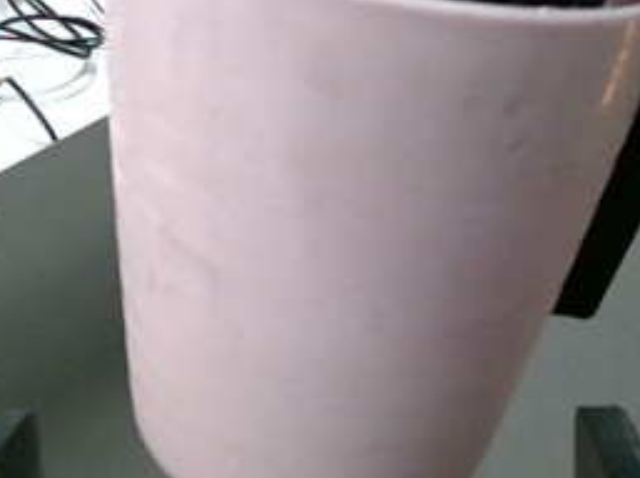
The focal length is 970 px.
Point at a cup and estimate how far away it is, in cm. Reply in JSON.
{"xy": [359, 173], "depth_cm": 12.7}
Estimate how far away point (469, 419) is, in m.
0.157
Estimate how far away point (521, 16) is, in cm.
11.8
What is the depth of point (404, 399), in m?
0.149
